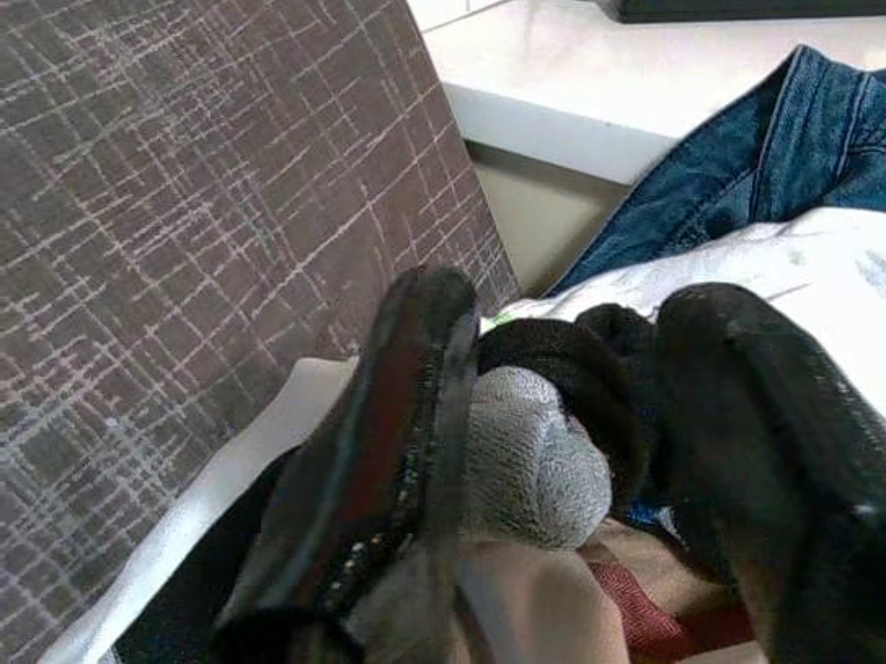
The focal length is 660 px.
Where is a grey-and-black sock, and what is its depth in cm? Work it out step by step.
Pixel: (531, 451)
Edge pixels: (533, 544), (547, 380)
Size in the image = √((547 − 533)² + (544 − 380)²) = 165 px
True size ≈ 2.5 cm
Depth = focal length × true size ÷ size in the image = 660 × 2.5 ÷ 165 = 10.0 cm
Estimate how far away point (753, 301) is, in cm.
8.7
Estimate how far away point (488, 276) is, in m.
0.39
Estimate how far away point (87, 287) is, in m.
0.24
